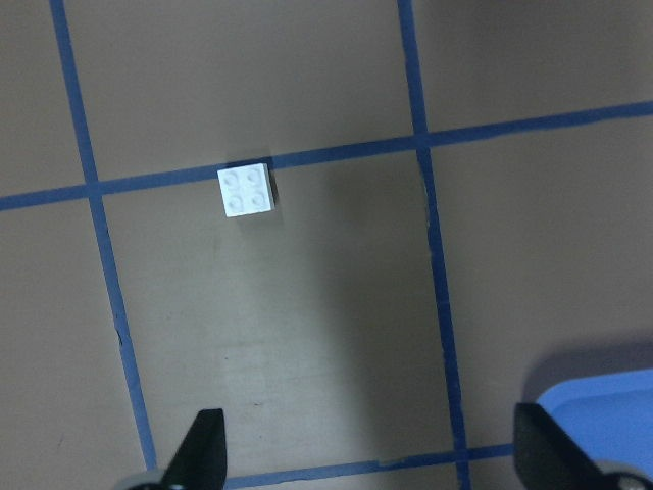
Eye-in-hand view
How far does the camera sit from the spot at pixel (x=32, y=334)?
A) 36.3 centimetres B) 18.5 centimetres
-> A) 36.3 centimetres
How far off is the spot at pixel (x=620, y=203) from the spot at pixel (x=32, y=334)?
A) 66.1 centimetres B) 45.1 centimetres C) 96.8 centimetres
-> B) 45.1 centimetres
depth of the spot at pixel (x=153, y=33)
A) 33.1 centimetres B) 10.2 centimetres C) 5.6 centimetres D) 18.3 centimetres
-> A) 33.1 centimetres
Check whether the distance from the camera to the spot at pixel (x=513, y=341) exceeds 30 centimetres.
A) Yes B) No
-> A) Yes
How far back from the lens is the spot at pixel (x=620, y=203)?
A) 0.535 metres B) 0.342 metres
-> B) 0.342 metres
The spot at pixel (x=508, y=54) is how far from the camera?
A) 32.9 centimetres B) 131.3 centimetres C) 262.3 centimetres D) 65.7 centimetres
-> A) 32.9 centimetres
